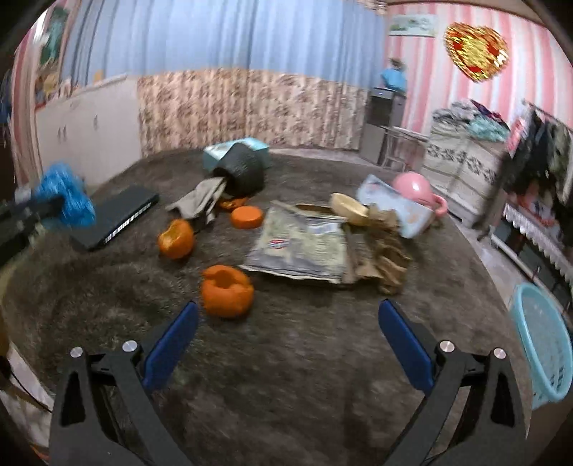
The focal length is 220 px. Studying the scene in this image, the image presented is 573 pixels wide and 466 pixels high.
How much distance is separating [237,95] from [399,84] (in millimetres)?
1958

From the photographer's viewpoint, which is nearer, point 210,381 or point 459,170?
point 210,381

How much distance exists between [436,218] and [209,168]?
1.391 ft

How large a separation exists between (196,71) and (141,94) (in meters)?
0.592

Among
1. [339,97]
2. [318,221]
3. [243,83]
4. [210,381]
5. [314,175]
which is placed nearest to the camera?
[210,381]

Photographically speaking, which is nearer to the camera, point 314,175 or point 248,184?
point 248,184

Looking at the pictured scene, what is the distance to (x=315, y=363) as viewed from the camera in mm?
139

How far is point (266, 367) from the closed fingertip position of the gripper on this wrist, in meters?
0.058

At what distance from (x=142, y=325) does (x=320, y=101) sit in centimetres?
280.3

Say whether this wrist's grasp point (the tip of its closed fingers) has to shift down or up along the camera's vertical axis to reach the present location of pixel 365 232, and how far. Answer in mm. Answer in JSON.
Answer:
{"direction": "up", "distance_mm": 41}

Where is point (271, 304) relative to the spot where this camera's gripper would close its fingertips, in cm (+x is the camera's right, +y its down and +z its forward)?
(-1.5, 2.2, 5.2)

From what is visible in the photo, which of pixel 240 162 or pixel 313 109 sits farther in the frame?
pixel 313 109

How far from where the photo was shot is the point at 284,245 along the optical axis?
0.224m

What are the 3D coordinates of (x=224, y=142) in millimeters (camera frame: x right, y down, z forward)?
(-694, -1014, 2185)

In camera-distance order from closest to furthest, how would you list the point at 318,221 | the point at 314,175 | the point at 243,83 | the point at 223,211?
the point at 318,221 < the point at 223,211 < the point at 314,175 < the point at 243,83

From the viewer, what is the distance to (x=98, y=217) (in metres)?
0.234

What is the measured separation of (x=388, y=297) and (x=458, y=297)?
102mm

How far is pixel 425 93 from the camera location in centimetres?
184.7

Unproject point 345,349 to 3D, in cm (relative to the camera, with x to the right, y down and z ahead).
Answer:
(4.4, 8.8, 15.0)

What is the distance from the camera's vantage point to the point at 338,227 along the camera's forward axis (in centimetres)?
25.7

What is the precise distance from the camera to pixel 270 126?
7.645 feet

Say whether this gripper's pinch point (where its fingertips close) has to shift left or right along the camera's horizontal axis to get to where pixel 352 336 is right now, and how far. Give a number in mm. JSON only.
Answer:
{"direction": "right", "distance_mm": 52}

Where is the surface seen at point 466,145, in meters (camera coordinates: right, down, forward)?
(1.533, -0.771, 1.307)

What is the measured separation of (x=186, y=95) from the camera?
1707 millimetres

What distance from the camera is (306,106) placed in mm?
2315

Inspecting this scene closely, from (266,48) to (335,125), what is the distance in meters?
1.319

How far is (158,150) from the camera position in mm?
1916
